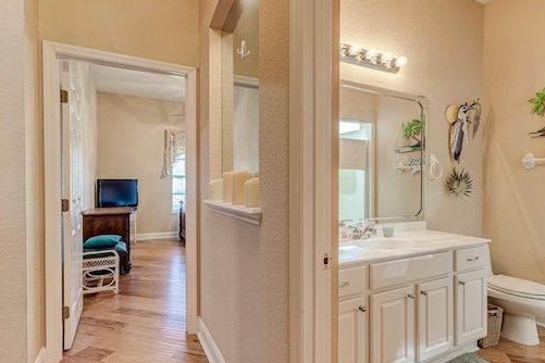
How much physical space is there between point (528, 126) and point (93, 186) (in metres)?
6.07

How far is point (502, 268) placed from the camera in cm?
282

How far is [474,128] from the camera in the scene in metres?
2.87

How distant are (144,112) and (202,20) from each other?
484cm

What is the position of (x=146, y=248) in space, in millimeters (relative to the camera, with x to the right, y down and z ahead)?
(-2226, 1205, 5787)

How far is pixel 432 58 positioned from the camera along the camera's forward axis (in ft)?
8.73

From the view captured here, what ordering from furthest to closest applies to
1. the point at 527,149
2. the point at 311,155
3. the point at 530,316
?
1. the point at 527,149
2. the point at 530,316
3. the point at 311,155

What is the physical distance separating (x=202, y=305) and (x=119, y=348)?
630 millimetres

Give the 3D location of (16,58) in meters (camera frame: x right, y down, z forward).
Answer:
(-1.31, -0.63, 1.76)

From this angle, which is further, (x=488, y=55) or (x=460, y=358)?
(x=488, y=55)

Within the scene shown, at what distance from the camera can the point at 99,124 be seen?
6327 millimetres

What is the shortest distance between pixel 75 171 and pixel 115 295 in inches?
56.2

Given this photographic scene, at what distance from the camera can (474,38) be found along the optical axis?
292 cm

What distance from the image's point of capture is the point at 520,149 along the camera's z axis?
8.76ft

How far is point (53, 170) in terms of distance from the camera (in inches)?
82.4

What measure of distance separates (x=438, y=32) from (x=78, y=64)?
3.34 m

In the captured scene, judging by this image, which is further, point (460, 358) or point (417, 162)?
point (417, 162)

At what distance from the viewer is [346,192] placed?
230 centimetres

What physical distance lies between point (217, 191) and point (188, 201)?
20.8 inches

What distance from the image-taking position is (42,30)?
2.07 meters

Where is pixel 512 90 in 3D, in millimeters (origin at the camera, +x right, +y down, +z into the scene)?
(2241, -844, 2736)

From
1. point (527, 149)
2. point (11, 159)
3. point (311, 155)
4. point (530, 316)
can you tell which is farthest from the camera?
point (527, 149)
